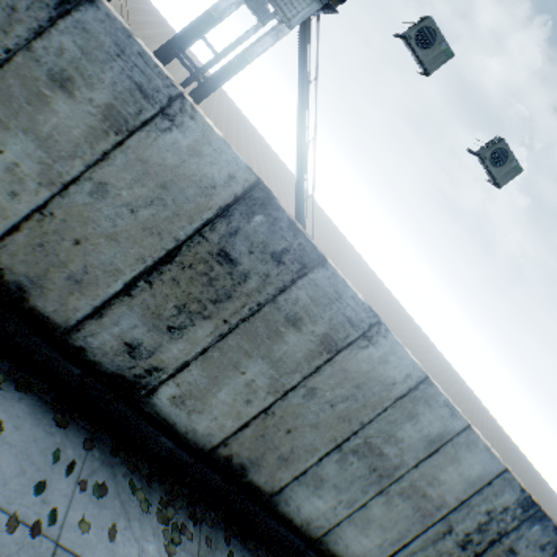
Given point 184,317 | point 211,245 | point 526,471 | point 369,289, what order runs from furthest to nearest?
point 526,471 → point 369,289 → point 184,317 → point 211,245

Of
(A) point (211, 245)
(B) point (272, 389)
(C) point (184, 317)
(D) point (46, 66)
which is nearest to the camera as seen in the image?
(D) point (46, 66)

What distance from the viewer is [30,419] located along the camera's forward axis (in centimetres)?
609

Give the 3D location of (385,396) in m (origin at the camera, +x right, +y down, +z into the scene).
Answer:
(1.51, 1.57, 7.17)

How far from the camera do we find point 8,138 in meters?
5.17

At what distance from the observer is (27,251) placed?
574 centimetres

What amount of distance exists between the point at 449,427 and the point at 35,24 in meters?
7.20

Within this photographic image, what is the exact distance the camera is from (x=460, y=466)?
26.1 feet

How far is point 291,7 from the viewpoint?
9.02m

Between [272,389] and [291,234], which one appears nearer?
[291,234]

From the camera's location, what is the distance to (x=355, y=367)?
22.6ft

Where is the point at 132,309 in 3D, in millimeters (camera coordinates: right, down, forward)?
(-1630, 300, 6186)

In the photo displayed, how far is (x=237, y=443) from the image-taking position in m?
7.27

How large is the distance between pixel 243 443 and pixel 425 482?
2928 mm

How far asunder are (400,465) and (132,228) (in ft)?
16.9

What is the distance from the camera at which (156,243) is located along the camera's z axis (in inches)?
229

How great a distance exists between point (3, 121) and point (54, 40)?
3.12 feet

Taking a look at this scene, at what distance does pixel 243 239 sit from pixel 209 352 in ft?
5.07

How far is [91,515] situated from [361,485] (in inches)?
146

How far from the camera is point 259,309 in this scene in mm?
6344

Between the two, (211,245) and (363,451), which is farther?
(363,451)

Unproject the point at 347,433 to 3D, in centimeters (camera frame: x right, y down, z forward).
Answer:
(101, 210, 741)

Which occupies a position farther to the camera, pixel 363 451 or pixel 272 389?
pixel 363 451
